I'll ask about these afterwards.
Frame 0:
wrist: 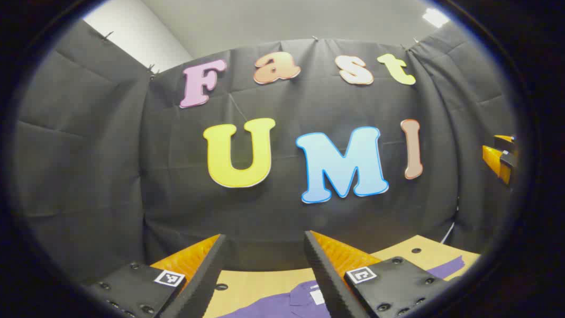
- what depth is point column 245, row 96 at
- 0.859 m
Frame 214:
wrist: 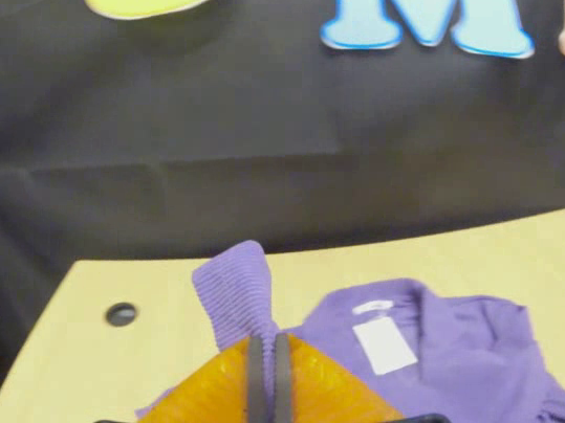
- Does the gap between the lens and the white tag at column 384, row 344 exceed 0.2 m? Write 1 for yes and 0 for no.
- 1
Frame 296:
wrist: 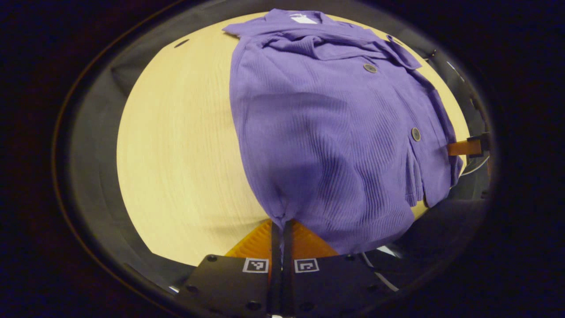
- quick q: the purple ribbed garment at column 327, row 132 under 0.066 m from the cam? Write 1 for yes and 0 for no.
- 0
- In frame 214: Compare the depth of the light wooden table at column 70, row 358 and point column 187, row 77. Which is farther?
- point column 187, row 77
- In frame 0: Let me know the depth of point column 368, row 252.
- 0.679 m
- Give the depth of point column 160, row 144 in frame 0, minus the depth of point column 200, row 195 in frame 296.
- 0.707 m
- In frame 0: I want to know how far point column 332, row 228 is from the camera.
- 0.692 m
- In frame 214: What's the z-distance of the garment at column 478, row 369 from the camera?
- 0.326 m
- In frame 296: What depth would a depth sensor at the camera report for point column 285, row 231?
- 0.107 m
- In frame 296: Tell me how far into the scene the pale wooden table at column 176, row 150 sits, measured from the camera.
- 0.142 m
